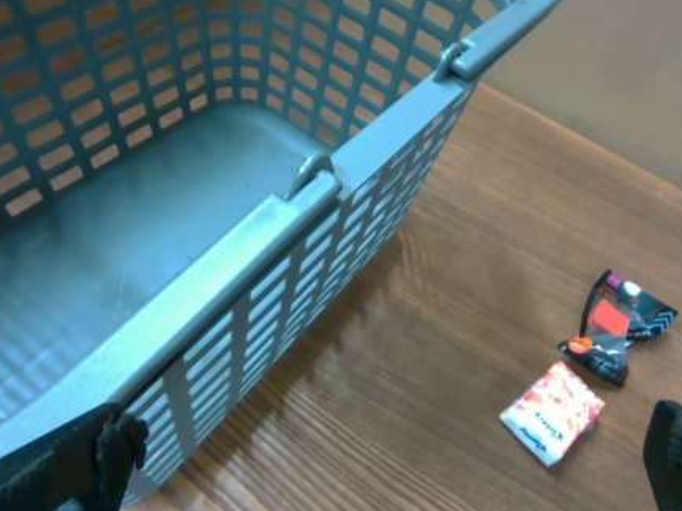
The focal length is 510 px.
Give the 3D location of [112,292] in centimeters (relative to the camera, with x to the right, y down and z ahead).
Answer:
(-17.6, 2.9, 41.7)

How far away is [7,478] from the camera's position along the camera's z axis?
0.234ft

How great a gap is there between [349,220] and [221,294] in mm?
140

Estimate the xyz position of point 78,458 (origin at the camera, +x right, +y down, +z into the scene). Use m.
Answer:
(-0.041, 0.032, 0.084)

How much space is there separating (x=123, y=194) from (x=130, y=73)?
0.102 m

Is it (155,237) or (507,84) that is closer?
(155,237)

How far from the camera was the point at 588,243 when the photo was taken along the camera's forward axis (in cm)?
54.8

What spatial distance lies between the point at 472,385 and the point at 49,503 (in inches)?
15.59

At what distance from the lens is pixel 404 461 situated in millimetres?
392

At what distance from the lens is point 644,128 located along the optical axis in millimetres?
620

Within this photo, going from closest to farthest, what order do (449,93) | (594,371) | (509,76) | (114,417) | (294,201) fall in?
(114,417), (294,201), (449,93), (594,371), (509,76)

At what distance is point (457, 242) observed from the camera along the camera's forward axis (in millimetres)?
522

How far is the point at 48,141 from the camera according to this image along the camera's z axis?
413 mm

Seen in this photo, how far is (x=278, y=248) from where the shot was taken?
0.150 meters

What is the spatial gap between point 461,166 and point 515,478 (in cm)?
34.2

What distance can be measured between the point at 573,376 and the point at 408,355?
14.2cm

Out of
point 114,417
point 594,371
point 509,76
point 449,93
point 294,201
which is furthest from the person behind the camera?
point 509,76

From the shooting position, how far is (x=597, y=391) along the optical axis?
1.459 ft

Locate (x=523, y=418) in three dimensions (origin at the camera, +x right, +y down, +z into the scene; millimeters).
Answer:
(146, 131, 398)

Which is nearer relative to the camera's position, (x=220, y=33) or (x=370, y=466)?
(x=370, y=466)

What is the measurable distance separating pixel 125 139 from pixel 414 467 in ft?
1.216

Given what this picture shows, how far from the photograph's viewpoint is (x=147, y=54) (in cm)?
44.4

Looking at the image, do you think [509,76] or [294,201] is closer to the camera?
[294,201]
